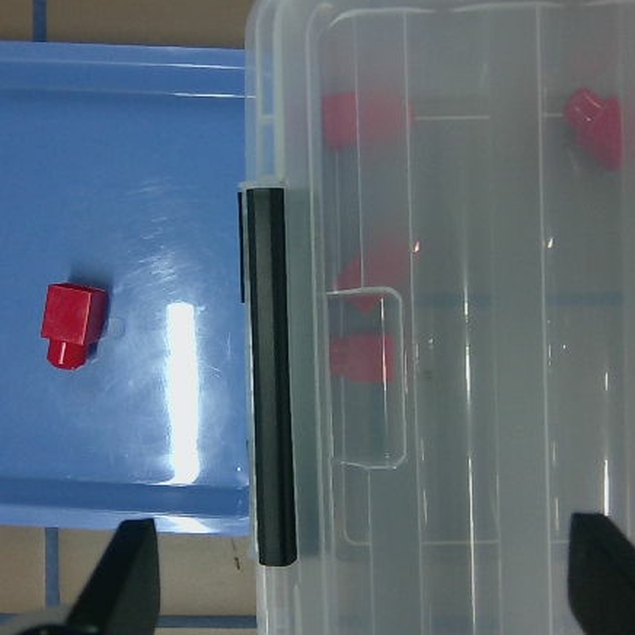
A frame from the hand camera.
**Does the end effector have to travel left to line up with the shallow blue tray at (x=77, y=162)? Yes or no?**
yes

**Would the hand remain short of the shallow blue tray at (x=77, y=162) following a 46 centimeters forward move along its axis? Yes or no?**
no

